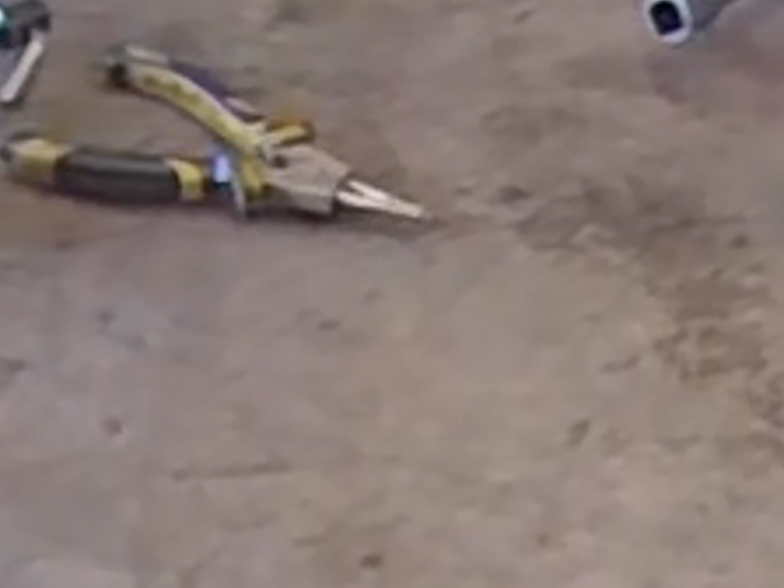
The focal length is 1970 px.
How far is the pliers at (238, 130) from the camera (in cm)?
72.8
